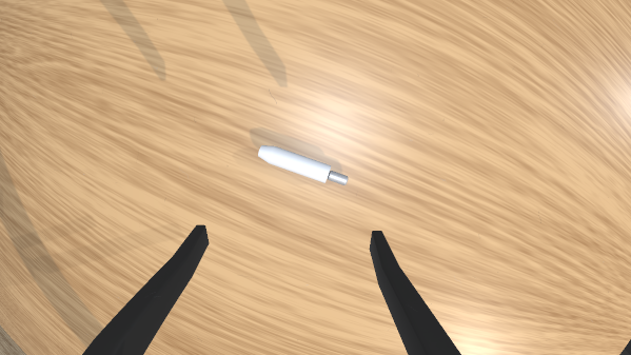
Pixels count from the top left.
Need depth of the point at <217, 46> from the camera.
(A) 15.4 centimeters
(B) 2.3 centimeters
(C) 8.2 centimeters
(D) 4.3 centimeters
A
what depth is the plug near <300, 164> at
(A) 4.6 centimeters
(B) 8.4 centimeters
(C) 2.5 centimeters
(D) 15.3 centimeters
D
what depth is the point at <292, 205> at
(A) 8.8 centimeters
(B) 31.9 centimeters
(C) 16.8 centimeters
C
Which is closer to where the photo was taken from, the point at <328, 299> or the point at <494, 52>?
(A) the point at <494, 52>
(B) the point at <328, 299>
A
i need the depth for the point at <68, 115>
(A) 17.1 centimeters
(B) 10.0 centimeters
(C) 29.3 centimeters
A
